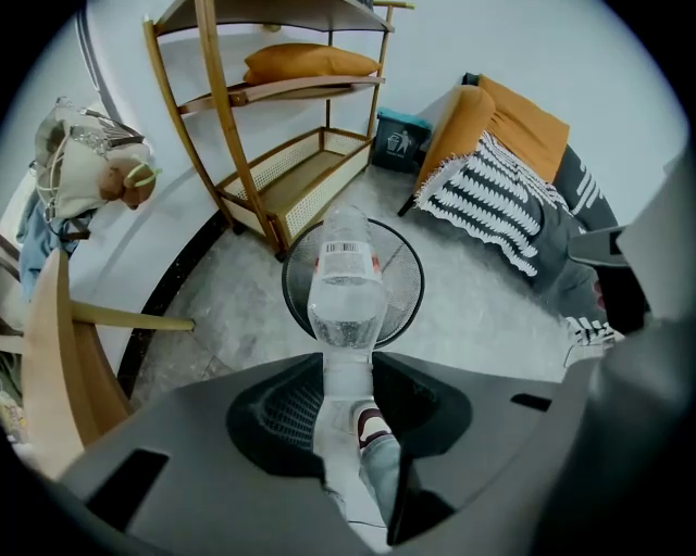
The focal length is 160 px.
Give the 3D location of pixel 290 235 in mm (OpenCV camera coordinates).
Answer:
(-171, -128, 485)

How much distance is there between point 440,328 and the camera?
502 mm

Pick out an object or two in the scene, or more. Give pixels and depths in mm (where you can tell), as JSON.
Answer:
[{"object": "shelf", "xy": [273, 164], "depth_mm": 573}, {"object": "sofa", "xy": [511, 164]}]

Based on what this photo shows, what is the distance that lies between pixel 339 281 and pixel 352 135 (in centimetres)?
88.0

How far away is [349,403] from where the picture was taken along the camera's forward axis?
396 mm

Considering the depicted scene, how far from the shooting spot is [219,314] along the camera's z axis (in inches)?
17.42

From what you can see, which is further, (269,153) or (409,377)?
(269,153)

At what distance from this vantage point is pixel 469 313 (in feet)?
1.754

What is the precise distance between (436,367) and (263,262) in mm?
576

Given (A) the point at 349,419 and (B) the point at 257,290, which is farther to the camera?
(B) the point at 257,290

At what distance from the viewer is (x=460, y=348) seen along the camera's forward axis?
478 mm

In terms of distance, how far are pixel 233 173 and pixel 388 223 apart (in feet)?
2.059

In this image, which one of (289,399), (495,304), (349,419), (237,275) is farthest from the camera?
(495,304)

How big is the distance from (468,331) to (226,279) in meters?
0.876

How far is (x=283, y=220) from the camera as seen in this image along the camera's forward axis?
0.410 meters

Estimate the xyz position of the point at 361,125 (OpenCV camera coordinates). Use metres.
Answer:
(0.092, -0.922, 0.790)

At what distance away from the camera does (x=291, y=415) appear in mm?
61

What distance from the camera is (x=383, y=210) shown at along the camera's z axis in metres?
0.693
